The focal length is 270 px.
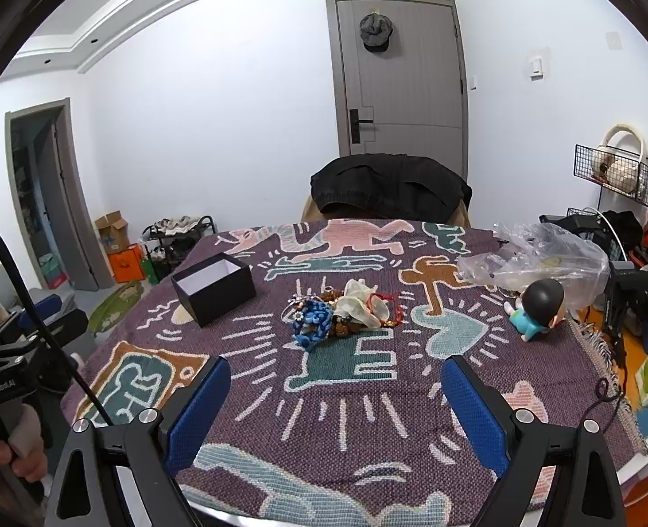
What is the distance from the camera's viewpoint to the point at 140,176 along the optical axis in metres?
1.903

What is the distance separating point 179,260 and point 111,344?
184.4 centimetres

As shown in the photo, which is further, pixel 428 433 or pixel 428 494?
pixel 428 433

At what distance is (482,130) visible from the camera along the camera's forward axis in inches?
52.23

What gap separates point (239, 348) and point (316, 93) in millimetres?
1738

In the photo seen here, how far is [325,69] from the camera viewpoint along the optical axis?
1474 millimetres

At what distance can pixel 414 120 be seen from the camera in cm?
157.5

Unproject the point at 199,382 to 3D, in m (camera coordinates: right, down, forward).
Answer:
(-0.045, 0.041, 0.084)

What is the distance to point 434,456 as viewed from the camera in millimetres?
188

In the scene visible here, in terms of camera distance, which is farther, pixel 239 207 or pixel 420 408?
pixel 239 207

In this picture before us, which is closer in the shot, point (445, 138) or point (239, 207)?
point (445, 138)

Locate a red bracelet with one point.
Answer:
(393, 308)

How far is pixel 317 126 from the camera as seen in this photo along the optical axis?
5.498 feet

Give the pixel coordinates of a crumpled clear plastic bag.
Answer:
(539, 255)

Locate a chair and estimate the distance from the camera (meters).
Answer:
(313, 212), 0.852 meters

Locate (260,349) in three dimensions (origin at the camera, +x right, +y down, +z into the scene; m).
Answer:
(-0.085, 0.113, 0.345)

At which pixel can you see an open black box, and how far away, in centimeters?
(214,288), 40.0 centimeters

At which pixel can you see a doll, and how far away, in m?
[537,308], 0.262 m

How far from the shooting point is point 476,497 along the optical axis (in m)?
0.139

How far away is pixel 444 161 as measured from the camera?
1680 mm

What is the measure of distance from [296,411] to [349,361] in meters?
0.091

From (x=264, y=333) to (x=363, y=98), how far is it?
1.697 meters
